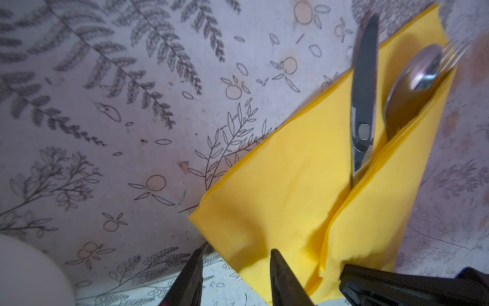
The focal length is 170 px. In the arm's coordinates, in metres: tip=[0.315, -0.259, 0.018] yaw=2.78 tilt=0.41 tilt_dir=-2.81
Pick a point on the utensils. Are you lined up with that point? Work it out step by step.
Utensils: at (364, 105)
Where the gripper would land: (235, 259)
Gap right in the picture ≈ 0.084 m
Gap up in the picture ≈ 0.078 m
Picture right, in the arm's axes = (cos(yaw), sin(yaw)) = (cos(2.78), sin(2.78)) = (-0.935, 0.354)
Picture up, in the arm's axes = (-sin(yaw), cos(yaw)) = (-0.354, -0.935)
Move = gap right × picture right + gap up × picture up = 0.084 × (-0.935, 0.354) + 0.078 × (-0.354, -0.935) = (-0.106, -0.043) m
Target = tip + move = (0.315, -0.259) + (-0.106, -0.043) = (0.209, -0.302) m
Distance to move = √((-0.106)² + (-0.043)²) = 0.114 m
Lined up (within 0.02 m)? 0.114 ≥ 0.02, so no
